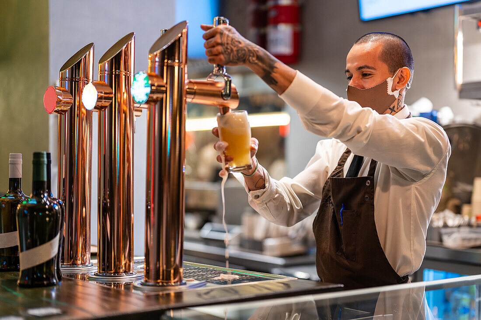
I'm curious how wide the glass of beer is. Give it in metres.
About 0.07 m
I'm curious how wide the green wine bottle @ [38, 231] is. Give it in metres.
About 0.09 m
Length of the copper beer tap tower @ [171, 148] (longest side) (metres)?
About 0.55 m
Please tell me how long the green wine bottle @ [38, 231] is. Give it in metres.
About 0.28 m
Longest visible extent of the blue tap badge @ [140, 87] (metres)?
About 0.07 m
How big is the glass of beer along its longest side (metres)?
About 0.14 m
